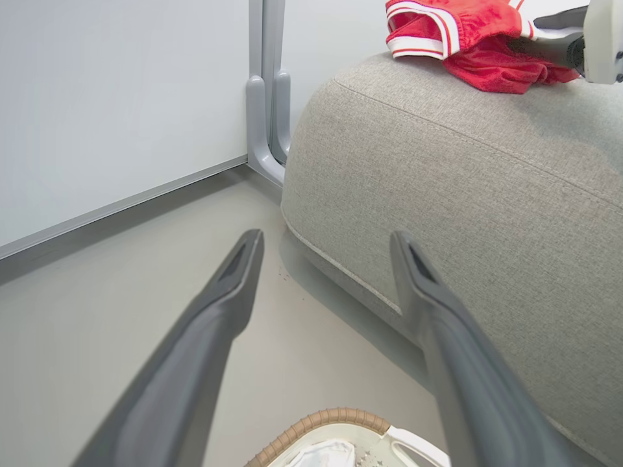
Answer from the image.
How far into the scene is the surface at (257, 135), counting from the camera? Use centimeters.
65.5 centimeters

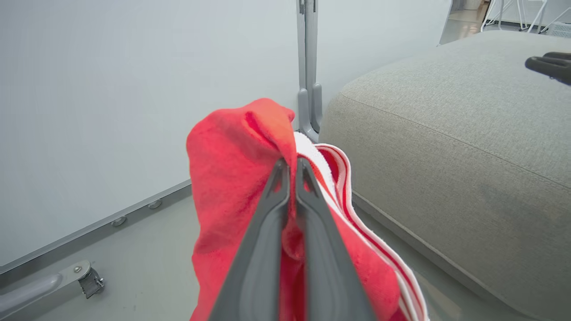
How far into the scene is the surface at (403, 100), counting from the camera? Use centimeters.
42.4 centimeters

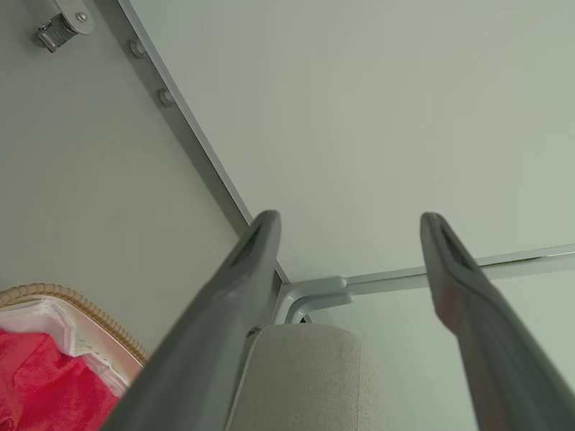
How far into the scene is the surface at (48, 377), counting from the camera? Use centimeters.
40.1 centimeters

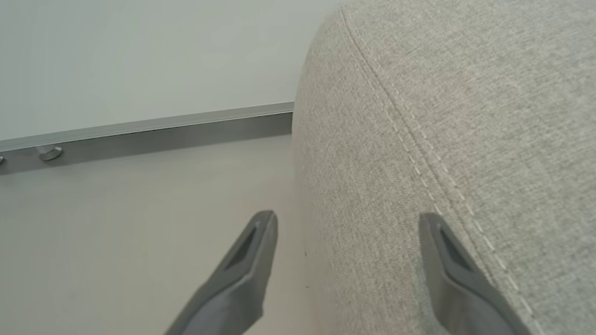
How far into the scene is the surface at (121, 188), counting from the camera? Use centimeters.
61.1 centimeters

